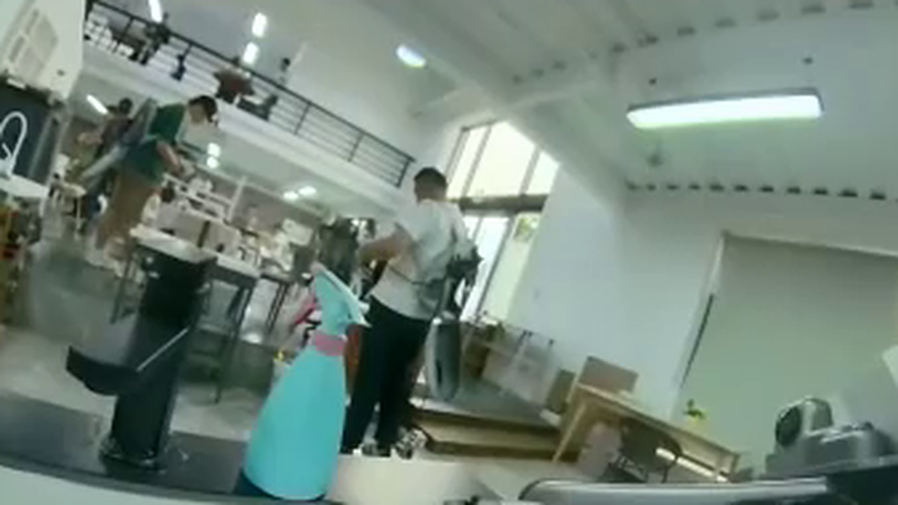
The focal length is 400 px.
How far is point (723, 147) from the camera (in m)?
2.780
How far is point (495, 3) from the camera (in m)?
2.241
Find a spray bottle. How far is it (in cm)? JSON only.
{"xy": [298, 407], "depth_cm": 32.4}
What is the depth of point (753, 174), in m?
2.906
